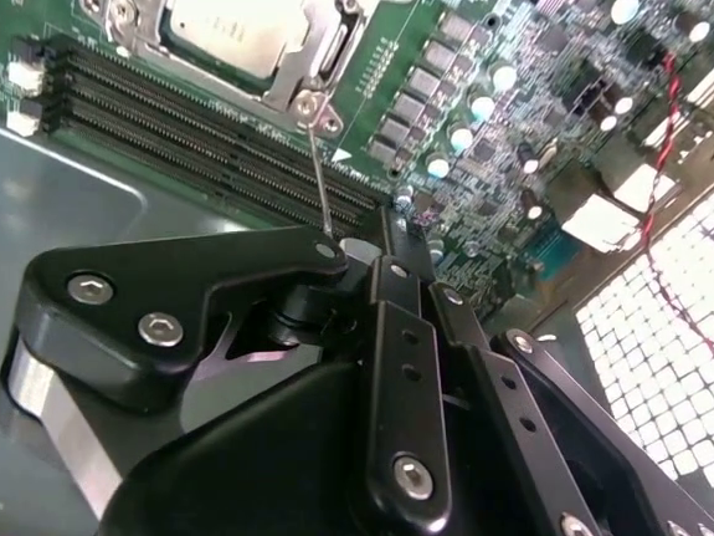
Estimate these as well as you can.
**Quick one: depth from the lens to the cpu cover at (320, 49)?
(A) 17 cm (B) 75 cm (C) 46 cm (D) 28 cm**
(A) 17 cm

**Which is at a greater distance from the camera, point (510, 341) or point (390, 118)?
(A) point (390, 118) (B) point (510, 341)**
(A) point (390, 118)

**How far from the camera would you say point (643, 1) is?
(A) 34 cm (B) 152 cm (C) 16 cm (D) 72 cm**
(C) 16 cm

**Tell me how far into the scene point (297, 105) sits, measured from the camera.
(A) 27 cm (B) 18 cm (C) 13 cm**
(B) 18 cm

